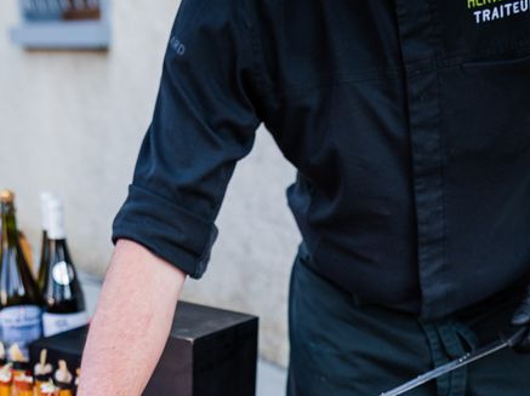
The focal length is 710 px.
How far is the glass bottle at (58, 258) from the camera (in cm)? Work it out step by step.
Edges: (51, 194), (59, 333)
Actual size ≈ 36.6 cm
Apparent size = √((59 − 51)² + (333 − 194)²) = 139 px
Depth = focal length × actual size ÷ apparent size = 710 × 36.6 ÷ 139 = 186.9 cm
